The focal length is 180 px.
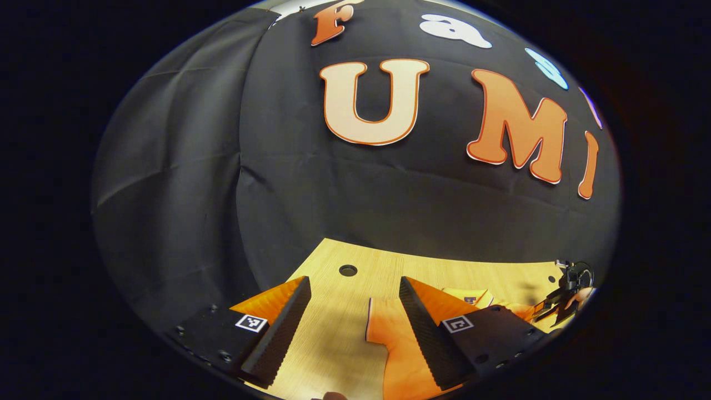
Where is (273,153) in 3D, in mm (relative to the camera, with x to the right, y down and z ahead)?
(-262, -191, 501)

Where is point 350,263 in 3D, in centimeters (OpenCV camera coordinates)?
(-1.6, 20.6, 53.7)

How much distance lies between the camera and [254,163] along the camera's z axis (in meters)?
0.509

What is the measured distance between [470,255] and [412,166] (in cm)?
43.6

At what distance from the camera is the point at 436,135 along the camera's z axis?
0.394m

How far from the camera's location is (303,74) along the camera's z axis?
1.321 ft

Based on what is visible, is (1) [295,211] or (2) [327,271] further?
(1) [295,211]

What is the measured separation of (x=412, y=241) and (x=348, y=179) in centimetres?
31.9

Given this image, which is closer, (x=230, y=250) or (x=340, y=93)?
(x=340, y=93)

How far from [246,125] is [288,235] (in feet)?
1.549

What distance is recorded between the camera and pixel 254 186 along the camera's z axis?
534mm

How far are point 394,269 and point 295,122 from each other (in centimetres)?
60.1

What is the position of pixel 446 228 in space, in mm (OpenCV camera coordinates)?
(293, 82, 517)

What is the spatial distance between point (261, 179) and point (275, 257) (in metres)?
0.348

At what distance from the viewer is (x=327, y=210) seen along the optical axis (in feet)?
1.967

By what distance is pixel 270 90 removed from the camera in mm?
415

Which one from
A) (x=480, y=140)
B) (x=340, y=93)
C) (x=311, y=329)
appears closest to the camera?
(x=311, y=329)

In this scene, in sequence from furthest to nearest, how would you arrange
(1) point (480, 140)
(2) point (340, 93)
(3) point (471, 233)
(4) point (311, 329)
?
(3) point (471, 233) > (2) point (340, 93) > (1) point (480, 140) > (4) point (311, 329)

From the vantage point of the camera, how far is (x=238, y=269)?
560mm

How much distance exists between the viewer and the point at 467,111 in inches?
12.80

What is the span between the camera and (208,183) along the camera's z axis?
16.24 inches

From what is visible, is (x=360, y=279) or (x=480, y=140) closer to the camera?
(x=480, y=140)

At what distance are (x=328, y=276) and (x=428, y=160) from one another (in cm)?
46.2
